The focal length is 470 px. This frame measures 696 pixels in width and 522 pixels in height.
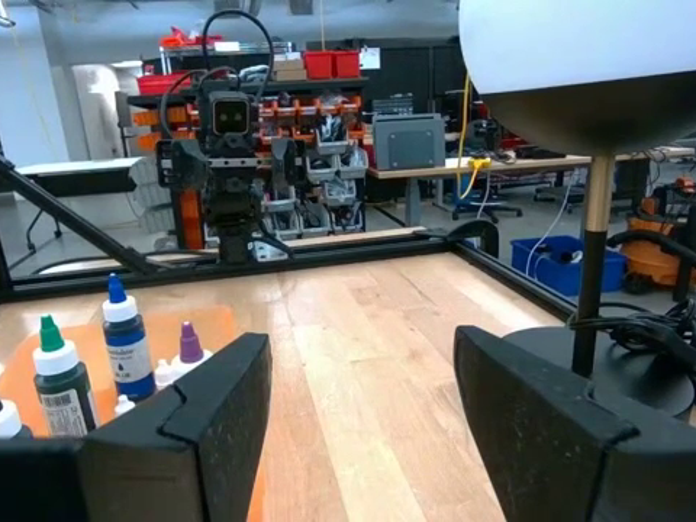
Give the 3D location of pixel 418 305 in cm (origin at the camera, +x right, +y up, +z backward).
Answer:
(8.9, -5.7, -60.9)

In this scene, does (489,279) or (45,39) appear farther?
(45,39)

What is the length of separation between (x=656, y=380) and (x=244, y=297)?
483 mm

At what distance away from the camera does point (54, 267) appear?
0.811 m

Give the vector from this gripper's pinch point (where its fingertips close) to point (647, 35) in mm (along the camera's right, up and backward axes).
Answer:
(157, 141, -153)

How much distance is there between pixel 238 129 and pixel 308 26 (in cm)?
418.3

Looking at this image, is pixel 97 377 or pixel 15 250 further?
pixel 15 250

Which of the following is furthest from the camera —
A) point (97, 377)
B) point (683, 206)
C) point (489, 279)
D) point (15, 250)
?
point (15, 250)

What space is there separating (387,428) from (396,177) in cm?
205.4

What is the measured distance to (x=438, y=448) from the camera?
0.351 meters

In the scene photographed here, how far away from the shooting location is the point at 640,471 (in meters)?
0.056

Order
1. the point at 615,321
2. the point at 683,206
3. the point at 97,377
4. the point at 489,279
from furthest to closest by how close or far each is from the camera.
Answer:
the point at 683,206, the point at 489,279, the point at 97,377, the point at 615,321

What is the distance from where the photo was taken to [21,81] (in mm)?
4181

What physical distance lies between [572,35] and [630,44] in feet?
0.099

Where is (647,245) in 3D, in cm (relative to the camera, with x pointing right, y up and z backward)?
(161.8, 8.2, -263.2)

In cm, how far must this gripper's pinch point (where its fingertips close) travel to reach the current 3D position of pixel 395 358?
38.2

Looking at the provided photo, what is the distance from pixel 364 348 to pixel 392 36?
4.486 meters

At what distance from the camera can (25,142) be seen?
14.049 ft

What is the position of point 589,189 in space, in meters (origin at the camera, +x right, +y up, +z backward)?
(0.179, 0.053, -0.359)

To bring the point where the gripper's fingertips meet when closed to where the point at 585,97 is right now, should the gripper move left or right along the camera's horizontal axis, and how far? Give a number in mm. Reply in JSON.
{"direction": "right", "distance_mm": 135}

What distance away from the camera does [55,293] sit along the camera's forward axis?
0.698m

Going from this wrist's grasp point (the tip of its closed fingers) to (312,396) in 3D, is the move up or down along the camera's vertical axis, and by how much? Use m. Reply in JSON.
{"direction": "down", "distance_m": 0.103}

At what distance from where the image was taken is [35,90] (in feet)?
13.820

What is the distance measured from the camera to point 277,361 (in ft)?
1.581

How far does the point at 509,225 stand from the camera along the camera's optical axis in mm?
3560
